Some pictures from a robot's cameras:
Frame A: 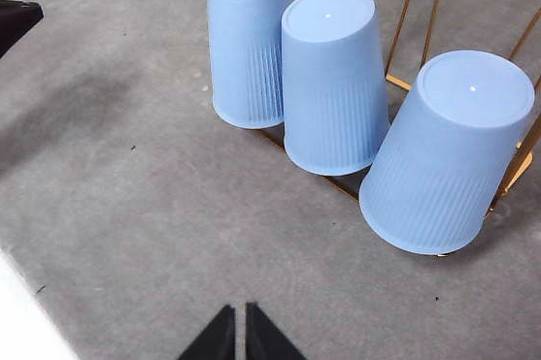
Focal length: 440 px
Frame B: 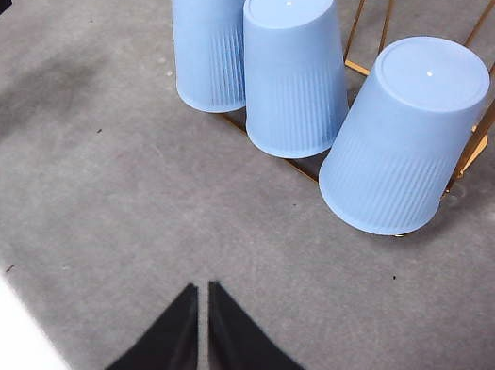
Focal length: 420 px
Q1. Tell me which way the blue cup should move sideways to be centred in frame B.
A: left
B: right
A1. A

